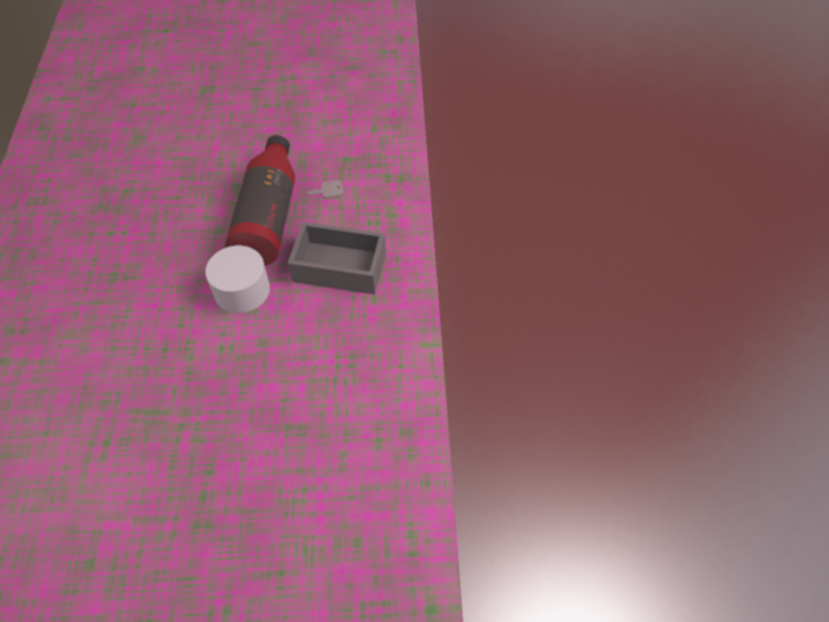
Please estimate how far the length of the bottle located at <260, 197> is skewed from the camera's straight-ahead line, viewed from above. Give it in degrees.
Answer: 5 degrees
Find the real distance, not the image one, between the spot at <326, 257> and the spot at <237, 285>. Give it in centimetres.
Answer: 11.7 centimetres
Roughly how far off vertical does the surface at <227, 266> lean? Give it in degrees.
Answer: 90 degrees
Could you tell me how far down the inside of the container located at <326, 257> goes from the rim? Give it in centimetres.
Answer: 3.1 centimetres
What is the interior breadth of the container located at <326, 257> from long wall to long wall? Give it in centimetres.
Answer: 5.2 centimetres
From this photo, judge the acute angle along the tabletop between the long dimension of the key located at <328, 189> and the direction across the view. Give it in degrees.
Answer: 12 degrees
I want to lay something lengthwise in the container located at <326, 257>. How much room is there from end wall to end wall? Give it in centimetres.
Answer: 8.8 centimetres
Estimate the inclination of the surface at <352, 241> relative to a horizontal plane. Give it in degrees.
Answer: 90 degrees
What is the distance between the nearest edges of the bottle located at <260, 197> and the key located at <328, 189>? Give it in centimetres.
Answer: 1.9 centimetres
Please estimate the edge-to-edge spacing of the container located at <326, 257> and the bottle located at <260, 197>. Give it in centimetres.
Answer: 1.8 centimetres
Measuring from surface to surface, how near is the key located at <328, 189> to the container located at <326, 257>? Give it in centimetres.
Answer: 7.2 centimetres
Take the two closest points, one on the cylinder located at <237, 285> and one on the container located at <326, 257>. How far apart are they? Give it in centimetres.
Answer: 2.6 centimetres
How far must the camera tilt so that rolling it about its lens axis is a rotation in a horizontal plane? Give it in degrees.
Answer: 34 degrees
